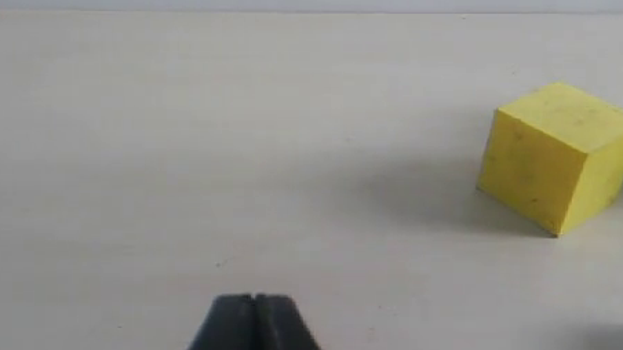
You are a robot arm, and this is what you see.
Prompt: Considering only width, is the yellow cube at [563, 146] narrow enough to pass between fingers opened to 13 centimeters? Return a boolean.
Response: True

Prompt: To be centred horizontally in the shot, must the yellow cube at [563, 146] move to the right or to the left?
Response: Left

